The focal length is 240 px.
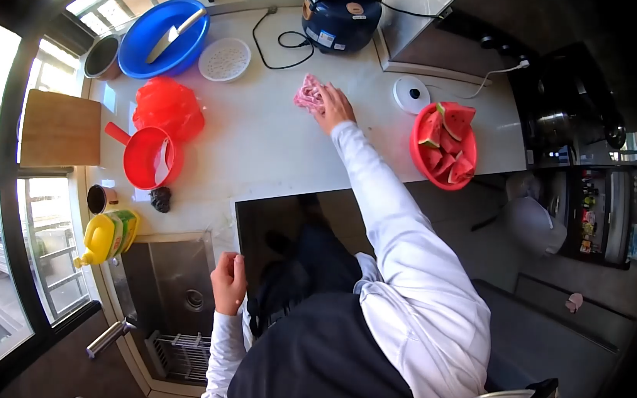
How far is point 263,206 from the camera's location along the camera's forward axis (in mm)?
1484

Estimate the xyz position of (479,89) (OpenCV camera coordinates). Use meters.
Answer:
(0.710, -0.466, 0.777)

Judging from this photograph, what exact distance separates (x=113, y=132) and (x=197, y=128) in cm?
26.9

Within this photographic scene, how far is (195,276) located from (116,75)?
3.053 ft

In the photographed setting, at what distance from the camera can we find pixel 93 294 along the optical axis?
53.5 centimetres

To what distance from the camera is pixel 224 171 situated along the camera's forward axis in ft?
2.241

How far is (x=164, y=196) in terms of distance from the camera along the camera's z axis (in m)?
0.562

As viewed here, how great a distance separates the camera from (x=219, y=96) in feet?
2.218

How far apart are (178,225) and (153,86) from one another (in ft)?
1.383

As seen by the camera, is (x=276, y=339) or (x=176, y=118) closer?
(x=276, y=339)

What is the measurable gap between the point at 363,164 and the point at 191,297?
0.914 m

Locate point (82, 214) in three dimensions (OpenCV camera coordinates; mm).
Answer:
(-846, 55, 538)

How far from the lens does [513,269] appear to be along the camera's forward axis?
159.8cm

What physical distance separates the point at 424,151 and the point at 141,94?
0.808m

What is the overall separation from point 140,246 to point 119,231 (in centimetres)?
36.4

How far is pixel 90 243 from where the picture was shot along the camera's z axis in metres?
0.373

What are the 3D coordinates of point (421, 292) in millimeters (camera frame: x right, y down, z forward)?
(133, 116, 265)

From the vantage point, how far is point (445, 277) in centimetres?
26.3

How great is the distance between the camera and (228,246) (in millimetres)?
662
